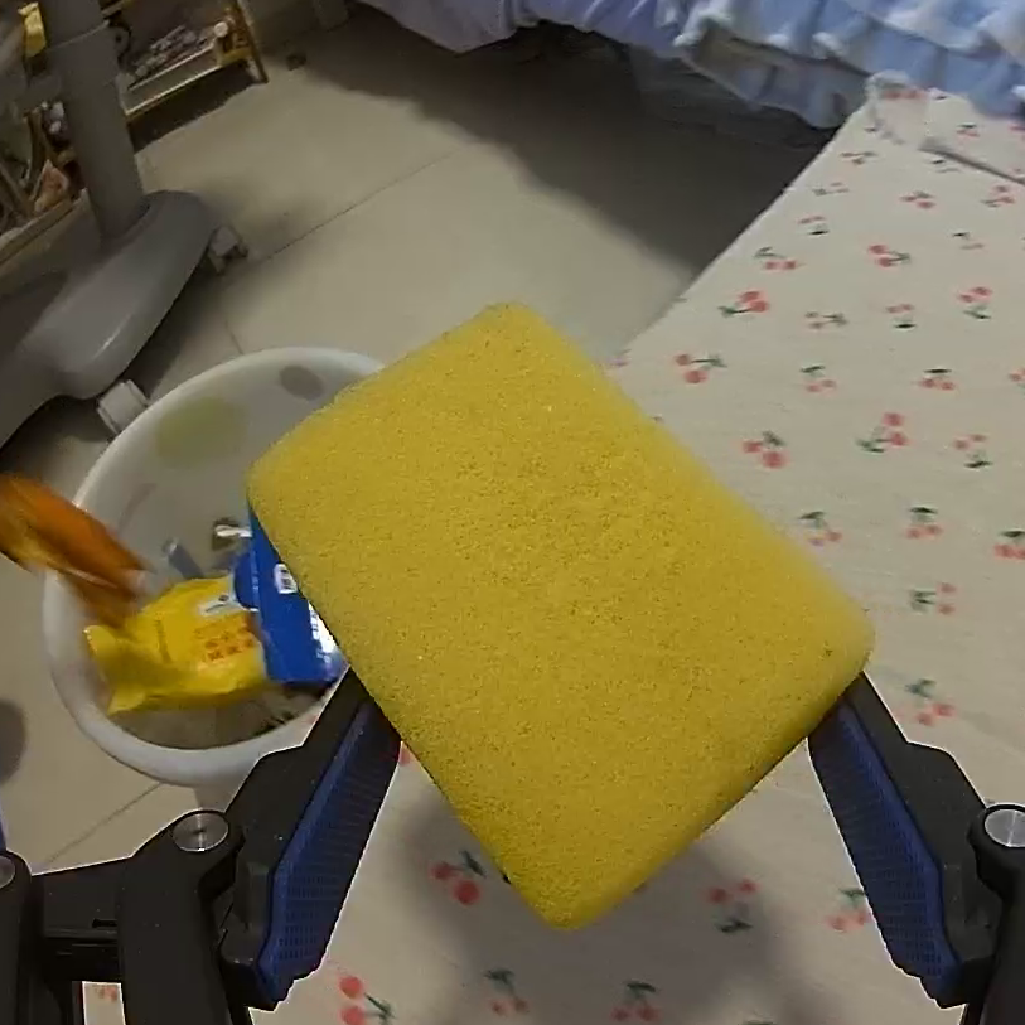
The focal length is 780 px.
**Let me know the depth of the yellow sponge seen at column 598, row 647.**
98 mm

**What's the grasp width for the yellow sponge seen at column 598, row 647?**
55 mm

